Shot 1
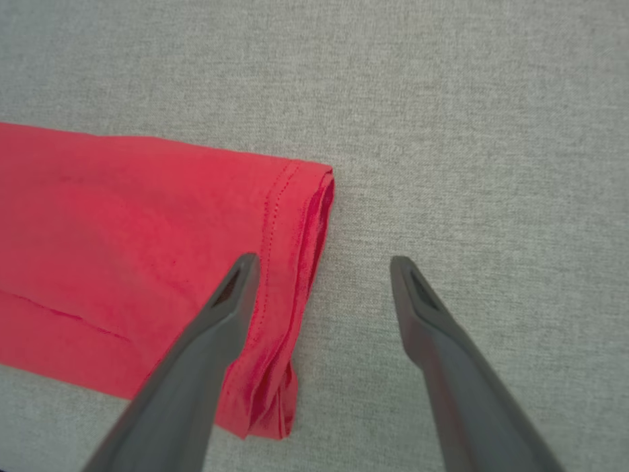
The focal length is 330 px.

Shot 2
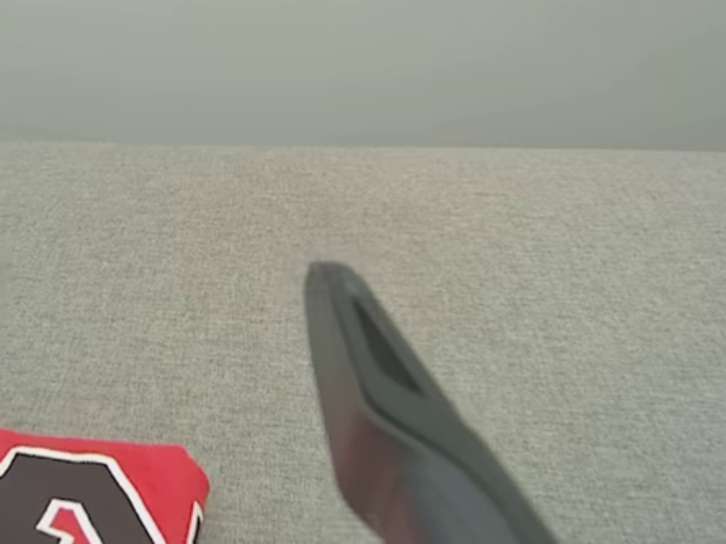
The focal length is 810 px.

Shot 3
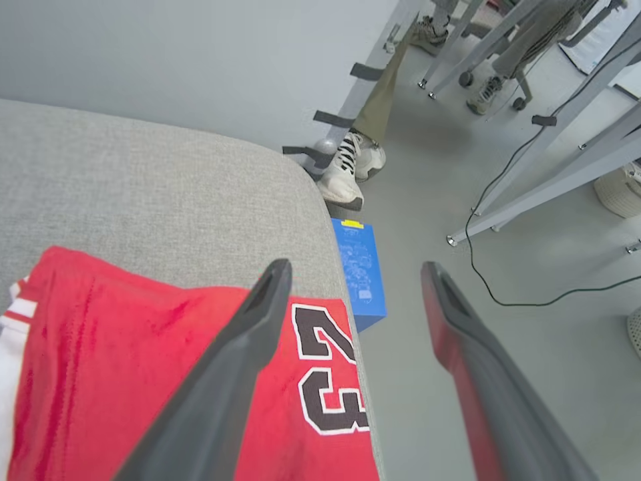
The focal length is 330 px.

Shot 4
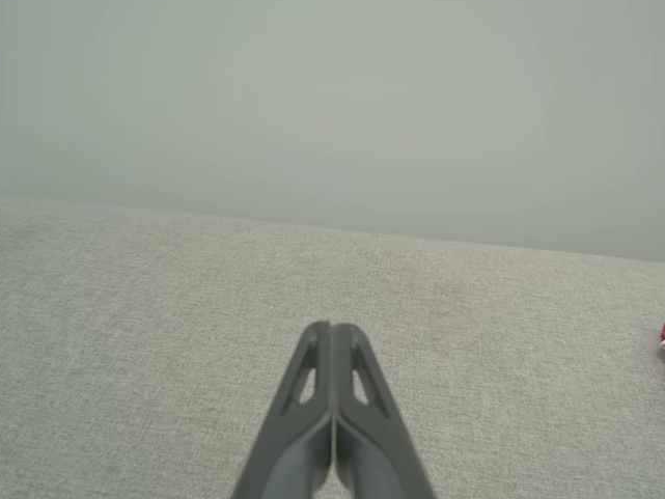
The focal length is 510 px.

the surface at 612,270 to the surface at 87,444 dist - 0.41 m
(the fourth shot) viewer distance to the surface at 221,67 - 0.63 m
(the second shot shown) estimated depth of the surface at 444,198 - 0.42 m
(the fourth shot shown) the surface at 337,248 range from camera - 0.44 m
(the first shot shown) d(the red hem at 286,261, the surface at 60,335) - 0.13 m
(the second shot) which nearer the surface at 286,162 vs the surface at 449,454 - the surface at 449,454
